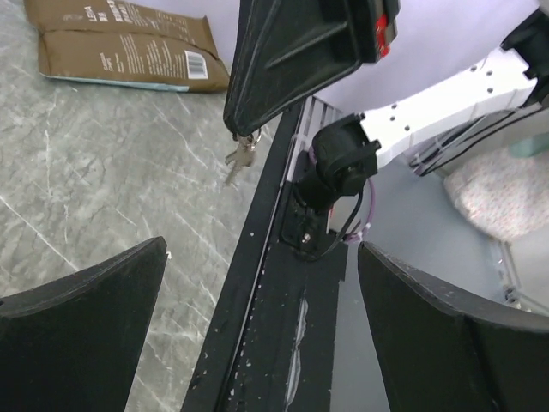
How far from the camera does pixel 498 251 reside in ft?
2.434

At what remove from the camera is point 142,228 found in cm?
38.6

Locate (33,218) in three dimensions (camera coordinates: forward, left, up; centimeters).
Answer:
(33.7, 24.3, -1.0)

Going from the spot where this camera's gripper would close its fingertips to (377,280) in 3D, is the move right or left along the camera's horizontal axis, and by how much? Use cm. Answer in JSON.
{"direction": "right", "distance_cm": 4.3}

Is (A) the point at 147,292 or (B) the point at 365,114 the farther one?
(B) the point at 365,114

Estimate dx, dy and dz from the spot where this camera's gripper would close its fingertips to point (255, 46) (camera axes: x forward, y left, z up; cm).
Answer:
(1.0, 0.3, 9.5)

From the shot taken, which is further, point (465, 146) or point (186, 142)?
point (465, 146)

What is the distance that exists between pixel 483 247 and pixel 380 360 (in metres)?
0.738

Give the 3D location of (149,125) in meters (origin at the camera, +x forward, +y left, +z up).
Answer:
(0.473, 0.175, 0.117)

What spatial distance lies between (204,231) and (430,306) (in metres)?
0.365

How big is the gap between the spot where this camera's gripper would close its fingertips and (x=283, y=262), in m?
0.307

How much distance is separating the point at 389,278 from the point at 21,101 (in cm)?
47.5

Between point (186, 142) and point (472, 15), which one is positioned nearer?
point (186, 142)

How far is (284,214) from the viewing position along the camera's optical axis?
0.494 m

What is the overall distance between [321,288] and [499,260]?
505mm

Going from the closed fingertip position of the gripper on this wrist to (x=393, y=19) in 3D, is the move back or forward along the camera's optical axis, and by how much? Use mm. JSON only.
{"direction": "forward", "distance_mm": 24}

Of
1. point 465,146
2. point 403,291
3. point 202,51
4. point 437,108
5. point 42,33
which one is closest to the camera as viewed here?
point 403,291

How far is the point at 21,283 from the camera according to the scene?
30.3cm

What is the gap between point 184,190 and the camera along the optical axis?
44.3 centimetres

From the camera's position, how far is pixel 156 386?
310 millimetres

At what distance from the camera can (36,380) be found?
0.072 meters

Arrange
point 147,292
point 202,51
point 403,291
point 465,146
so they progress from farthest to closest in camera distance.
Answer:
point 465,146
point 202,51
point 147,292
point 403,291

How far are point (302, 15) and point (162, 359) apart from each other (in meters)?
0.314

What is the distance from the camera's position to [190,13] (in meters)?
0.640

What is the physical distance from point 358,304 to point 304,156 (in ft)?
0.866

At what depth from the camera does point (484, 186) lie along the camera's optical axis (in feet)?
2.308

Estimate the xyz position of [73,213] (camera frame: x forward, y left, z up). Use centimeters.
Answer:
(35.8, 21.5, -0.5)
